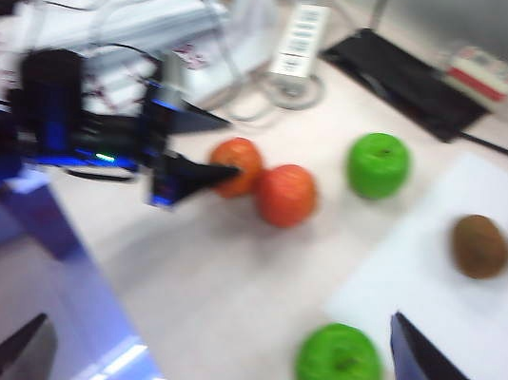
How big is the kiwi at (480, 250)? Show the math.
Actual size ~ 6.5 cm
Endpoints: (480, 216), (480, 277)
Size in the image = 277 - 216 = 61 px
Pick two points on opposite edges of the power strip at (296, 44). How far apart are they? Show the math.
Actual size ~ 6.3 cm
Endpoints: (282, 39), (317, 52)
Size in the image = sqrt((317 - 282)**2 + (52 - 39)**2) = 37 px
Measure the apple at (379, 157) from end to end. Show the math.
Actual size ~ 7.9 cm
Endpoints: (379, 133), (379, 198)
Size in the image = 198 - 133 = 65 px
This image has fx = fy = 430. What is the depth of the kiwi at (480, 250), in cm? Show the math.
Depth = focal length * actual size / size in the image = 430 * 6.5 / 61 = 45.8 cm
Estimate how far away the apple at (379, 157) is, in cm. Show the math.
Depth = focal length * actual size / size in the image = 430 * 7.9 / 65 = 52.3 cm
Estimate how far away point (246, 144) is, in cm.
52.4
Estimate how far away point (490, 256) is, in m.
0.45
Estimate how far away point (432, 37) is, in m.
0.72
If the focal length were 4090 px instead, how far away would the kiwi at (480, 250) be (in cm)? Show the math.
Depth = focal length * actual size / size in the image = 4090 * 6.5 / 61 = 435.8 cm
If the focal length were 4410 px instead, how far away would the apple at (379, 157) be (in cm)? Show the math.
Depth = focal length * actual size / size in the image = 4410 * 7.9 / 65 = 536.0 cm
